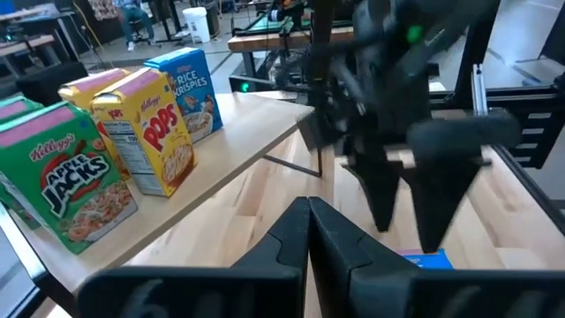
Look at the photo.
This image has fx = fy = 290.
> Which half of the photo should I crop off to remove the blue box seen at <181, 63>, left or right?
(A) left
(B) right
A
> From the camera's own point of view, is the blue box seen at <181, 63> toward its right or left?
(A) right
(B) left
B
